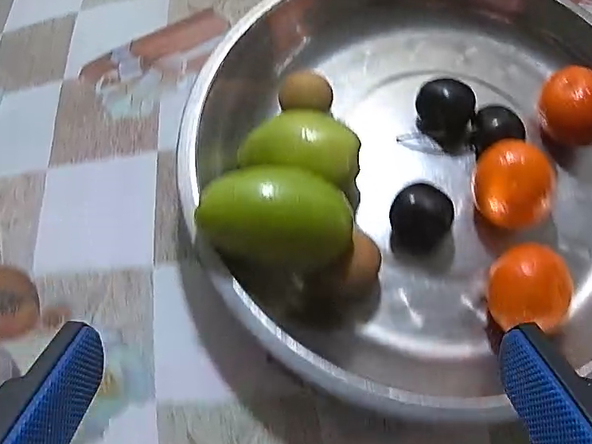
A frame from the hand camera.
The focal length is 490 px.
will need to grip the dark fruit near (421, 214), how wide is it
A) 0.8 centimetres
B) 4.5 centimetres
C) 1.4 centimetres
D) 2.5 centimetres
D
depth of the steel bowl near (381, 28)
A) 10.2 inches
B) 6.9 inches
A
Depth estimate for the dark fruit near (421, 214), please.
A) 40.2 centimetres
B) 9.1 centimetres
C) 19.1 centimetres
C
